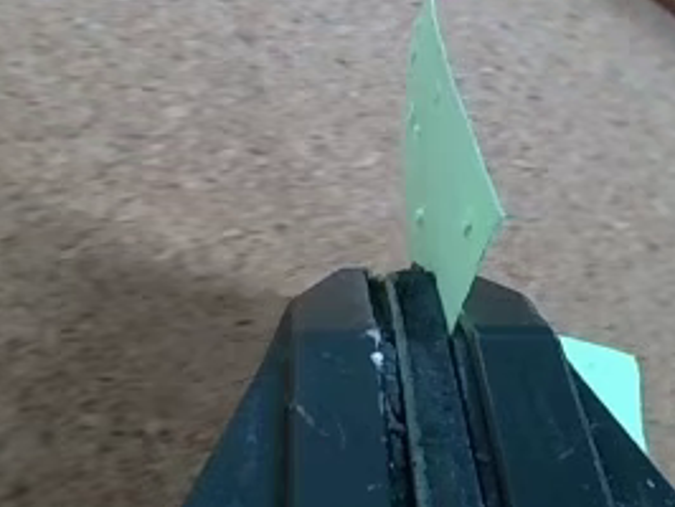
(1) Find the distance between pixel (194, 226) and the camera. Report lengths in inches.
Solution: 5.5 in
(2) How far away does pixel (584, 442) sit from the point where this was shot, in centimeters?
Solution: 6.8 cm
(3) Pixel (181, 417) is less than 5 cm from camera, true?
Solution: Nope
